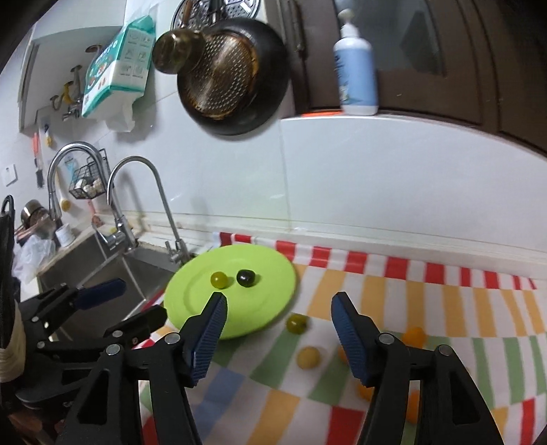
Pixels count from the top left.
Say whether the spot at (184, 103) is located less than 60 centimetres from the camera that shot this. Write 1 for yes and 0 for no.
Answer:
1
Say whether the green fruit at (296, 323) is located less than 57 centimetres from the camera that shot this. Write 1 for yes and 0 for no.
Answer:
1
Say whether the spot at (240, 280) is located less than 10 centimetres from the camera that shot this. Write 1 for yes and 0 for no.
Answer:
0
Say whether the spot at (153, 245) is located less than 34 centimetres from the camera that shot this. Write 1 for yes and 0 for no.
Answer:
0
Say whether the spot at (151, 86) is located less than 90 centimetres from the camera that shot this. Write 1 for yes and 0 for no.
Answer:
1
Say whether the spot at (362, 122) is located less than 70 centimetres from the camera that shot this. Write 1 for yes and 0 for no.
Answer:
1
